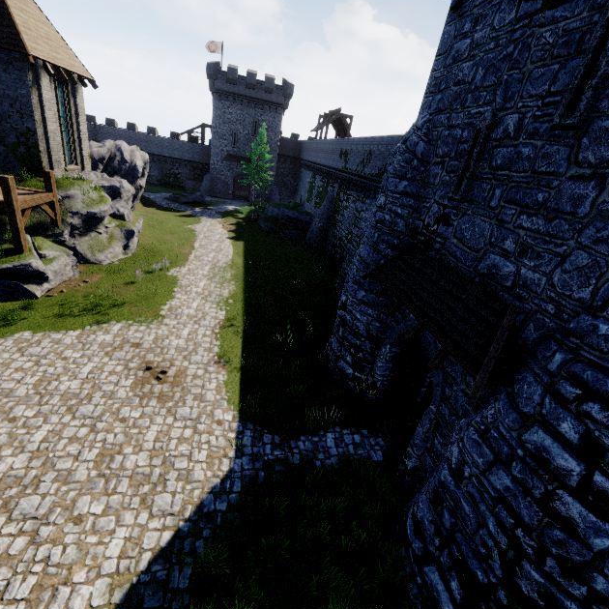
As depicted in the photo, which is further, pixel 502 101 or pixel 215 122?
pixel 215 122

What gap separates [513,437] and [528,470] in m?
0.55

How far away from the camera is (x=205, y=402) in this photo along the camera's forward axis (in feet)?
34.4

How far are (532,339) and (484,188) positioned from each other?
3803mm

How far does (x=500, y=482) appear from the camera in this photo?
5.46m

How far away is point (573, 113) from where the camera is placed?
215 inches

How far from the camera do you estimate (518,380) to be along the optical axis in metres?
5.88

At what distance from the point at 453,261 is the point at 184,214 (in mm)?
32332

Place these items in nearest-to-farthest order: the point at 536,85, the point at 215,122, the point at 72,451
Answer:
the point at 536,85
the point at 72,451
the point at 215,122

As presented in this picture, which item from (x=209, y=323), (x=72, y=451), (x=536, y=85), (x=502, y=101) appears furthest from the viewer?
(x=209, y=323)

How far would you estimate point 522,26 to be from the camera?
6.83 m

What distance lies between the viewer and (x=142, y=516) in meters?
7.22

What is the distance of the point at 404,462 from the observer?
9.38m

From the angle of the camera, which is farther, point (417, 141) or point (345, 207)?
point (345, 207)

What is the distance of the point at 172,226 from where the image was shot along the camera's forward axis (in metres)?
27.9

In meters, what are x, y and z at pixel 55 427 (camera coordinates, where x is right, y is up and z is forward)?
(-6.93, -3.42, 8.64)

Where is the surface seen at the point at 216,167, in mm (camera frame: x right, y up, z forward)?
(-13569, 20992, 47367)

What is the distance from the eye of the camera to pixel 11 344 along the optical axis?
1119 centimetres

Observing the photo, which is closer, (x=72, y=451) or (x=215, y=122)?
(x=72, y=451)

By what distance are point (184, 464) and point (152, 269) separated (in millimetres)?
13999

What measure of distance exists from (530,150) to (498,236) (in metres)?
1.78

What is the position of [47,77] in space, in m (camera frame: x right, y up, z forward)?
(-13.77, 12.17, 16.59)

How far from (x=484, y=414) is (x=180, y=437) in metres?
8.04
